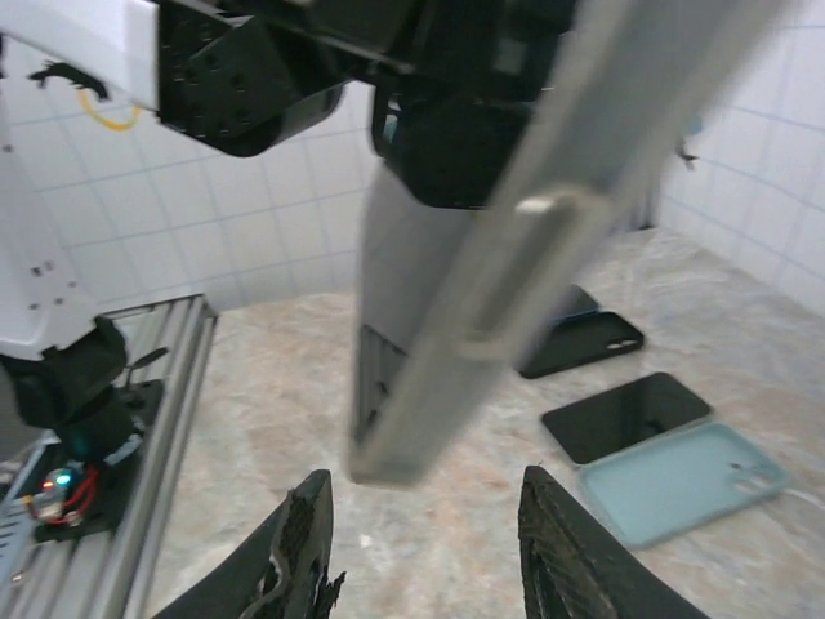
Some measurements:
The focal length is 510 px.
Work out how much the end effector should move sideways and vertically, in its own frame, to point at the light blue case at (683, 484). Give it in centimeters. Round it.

Move 21 cm to the right and 23 cm down.

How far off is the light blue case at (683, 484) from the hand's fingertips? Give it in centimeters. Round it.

I'd put it at 38 cm.

